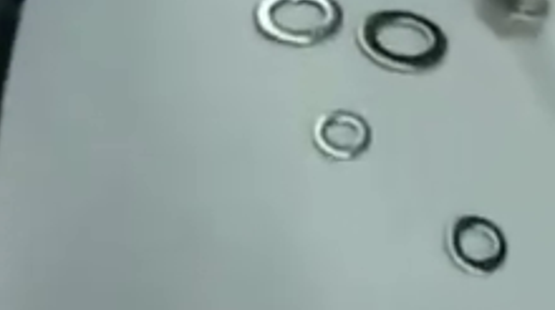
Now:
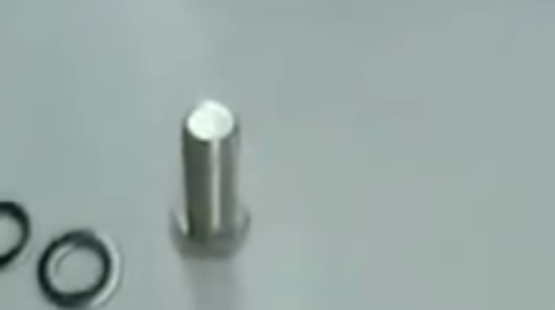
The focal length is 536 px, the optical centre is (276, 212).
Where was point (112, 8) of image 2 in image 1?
out of view
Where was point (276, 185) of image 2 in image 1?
out of view
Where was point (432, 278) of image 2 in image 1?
out of view
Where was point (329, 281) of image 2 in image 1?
out of view
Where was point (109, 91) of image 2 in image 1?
out of view
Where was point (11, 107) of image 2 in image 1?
out of view
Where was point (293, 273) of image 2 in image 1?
out of view
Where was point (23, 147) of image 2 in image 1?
out of view
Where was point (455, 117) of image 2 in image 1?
out of view
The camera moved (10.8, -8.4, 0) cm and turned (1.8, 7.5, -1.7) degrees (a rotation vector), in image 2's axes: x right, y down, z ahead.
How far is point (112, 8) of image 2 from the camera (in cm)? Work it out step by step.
Same point in image 1: out of view, so can't triangulate
Depth ≈ 31.0 cm
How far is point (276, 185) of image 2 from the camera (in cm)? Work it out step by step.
Same point in image 1: out of view, so can't triangulate
Depth ≈ 24.6 cm
